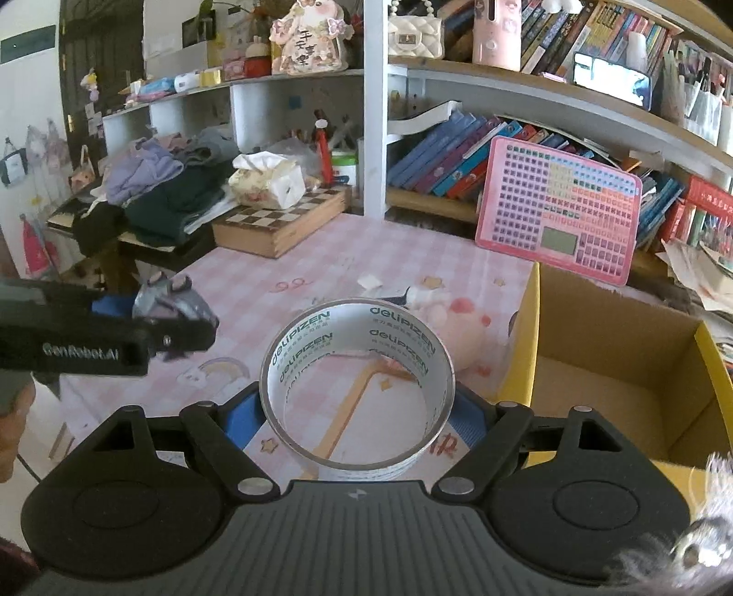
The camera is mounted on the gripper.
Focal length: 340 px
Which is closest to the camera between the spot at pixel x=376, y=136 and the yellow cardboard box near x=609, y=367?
The yellow cardboard box near x=609, y=367
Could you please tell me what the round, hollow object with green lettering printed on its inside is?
A roll of tape.
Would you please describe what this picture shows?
A black gripper holds a roll of tape above a table with a pink-and-white checked cover, with an open box on the right and cluttered shelves of books and other items behind.
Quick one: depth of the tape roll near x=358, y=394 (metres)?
Approx. 0.334 meters
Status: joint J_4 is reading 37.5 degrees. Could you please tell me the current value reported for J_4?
J_4 is currently reading 37.5 degrees.
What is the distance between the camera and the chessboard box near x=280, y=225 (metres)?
Approx. 0.549 meters
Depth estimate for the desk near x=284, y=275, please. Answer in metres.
Approx. 0.514 meters
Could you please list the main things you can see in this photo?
I can see a roll of tape held by a gripper, an open box, a table with a checked cover, a checkered wooden box, a pink chart, folded clothes, and shelves of books.
